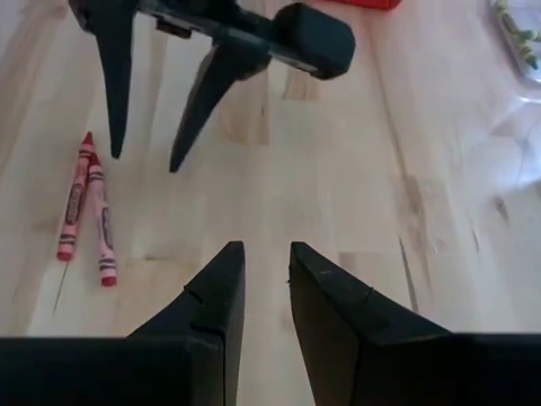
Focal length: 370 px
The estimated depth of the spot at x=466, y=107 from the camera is thirteen inches.
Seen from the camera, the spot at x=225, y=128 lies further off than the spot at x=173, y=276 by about two inches.
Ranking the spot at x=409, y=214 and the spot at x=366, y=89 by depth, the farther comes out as the spot at x=366, y=89.
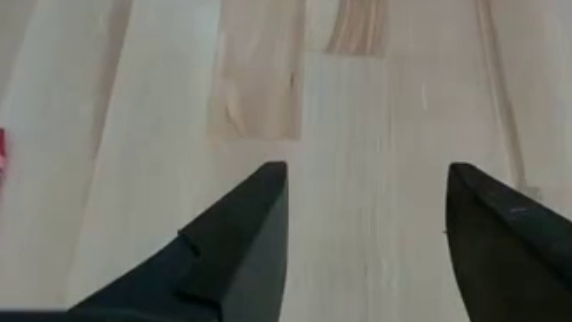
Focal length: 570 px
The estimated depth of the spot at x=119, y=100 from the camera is ten inches.
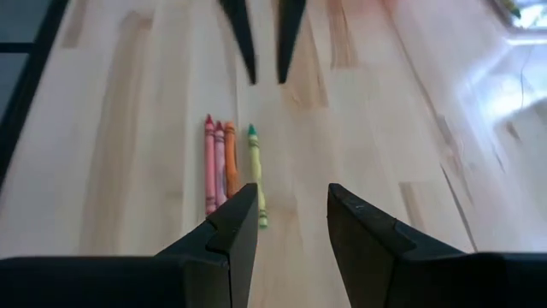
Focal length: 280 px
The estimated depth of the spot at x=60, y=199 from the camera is eight inches.
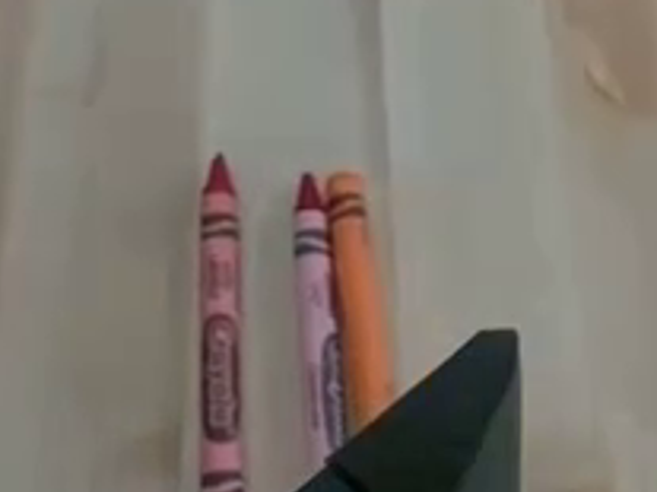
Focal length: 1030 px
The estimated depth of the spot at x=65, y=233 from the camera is ten inches.
